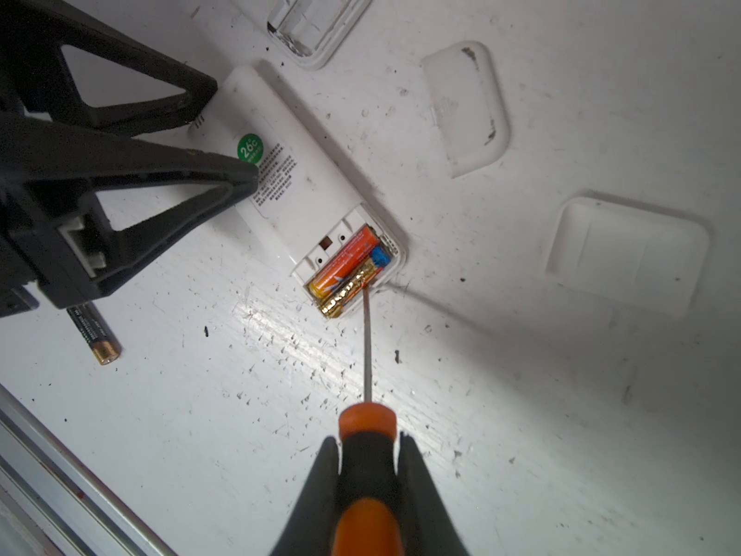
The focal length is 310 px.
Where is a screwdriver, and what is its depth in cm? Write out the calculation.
Location: (366, 418)
Edge pixels: (339, 421), (396, 421)
Size in pixels = 396 - 339 = 57 px
True size ≈ 1.6 cm
Depth = focal length · true size / size in pixels = 310 · 1.6 / 57 = 8.7 cm
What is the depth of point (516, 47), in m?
0.14
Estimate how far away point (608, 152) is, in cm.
13.5
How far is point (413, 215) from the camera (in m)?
0.16
